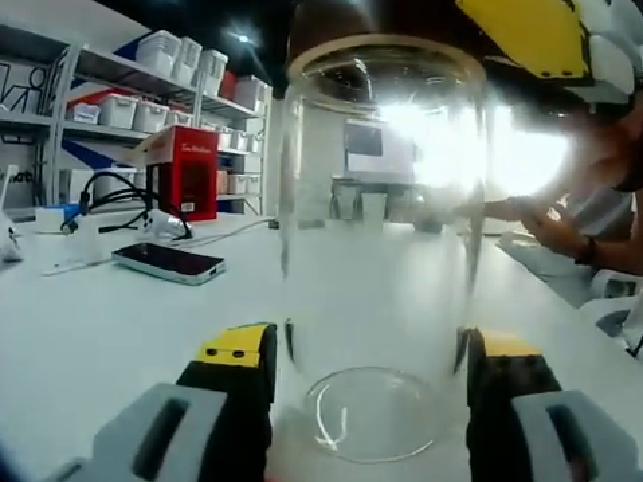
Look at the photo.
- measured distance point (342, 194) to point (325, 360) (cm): 5.4
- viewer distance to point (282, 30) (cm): 296.5
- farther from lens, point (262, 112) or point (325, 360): point (262, 112)
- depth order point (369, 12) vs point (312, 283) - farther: point (312, 283)
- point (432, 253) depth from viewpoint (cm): 8.2
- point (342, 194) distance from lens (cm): 8.3
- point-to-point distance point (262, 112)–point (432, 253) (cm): 424.4
